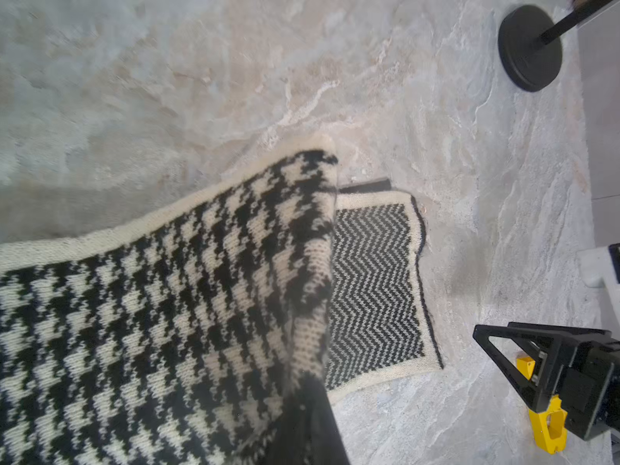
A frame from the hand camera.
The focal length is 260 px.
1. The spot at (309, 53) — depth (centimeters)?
29.9 cm
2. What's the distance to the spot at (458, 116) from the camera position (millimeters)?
356 mm
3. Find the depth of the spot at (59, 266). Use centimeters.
21.4 cm
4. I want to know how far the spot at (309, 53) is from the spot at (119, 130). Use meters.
0.210 m
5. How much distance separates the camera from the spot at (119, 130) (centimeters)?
24.1 cm
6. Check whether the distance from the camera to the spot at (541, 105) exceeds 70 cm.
no
